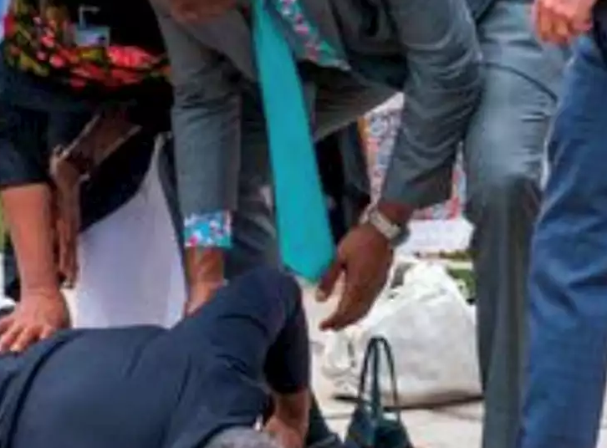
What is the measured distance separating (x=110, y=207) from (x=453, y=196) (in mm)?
921

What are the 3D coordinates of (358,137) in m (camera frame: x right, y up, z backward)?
(0.12, 0.19, -9.40)

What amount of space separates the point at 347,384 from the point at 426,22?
2.85 m

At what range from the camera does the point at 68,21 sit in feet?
28.0

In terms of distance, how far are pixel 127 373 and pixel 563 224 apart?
4.51 ft

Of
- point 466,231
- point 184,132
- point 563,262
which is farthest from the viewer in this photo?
point 466,231

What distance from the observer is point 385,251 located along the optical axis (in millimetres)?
8281

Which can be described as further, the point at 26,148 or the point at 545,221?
the point at 26,148

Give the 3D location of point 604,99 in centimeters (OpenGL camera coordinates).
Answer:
(49, 20, -714)

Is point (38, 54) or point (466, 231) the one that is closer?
point (38, 54)

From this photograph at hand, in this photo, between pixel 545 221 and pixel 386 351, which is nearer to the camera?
pixel 545 221

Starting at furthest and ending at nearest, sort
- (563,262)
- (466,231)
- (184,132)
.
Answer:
(466,231), (184,132), (563,262)

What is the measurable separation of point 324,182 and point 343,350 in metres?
1.55

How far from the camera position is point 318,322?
11905mm

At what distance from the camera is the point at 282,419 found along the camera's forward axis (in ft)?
29.7

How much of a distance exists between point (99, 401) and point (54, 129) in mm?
972

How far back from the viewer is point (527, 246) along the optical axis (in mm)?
8053

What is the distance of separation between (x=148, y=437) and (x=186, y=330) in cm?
30

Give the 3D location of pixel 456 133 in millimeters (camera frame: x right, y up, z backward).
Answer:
(282, 167, -8099)

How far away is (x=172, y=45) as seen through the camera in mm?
8454

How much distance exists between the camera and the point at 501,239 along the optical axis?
8.01 meters

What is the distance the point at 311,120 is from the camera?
337 inches

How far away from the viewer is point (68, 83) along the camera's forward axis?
8795 millimetres
